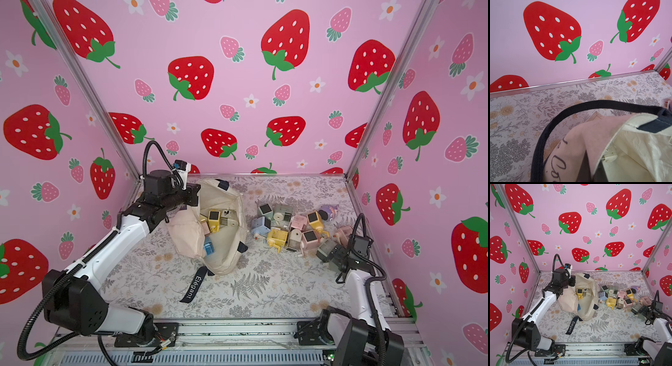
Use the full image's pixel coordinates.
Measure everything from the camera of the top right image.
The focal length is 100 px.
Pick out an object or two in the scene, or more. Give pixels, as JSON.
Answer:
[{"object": "navy handle", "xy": [551, 126]}]

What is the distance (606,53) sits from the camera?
0.466 metres

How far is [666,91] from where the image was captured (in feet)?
1.760

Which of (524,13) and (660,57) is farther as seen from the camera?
(660,57)

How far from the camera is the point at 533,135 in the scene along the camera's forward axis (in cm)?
35.1

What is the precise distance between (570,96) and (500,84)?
26.5cm

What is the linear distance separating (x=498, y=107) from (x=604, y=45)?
0.461 m

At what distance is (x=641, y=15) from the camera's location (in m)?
0.381

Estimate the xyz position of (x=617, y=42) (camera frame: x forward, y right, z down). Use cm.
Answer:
(43.7, 16.1, -20.1)

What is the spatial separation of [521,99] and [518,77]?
80 mm

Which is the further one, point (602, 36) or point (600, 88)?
point (600, 88)

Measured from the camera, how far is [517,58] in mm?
381

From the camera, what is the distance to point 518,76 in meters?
0.430

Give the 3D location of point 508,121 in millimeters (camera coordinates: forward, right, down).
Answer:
(372, -239, 97)

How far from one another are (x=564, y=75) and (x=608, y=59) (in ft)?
0.743

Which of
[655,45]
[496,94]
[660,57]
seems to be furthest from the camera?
[660,57]

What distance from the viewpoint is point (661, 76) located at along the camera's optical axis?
67.0cm

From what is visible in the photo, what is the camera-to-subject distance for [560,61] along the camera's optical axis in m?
0.433
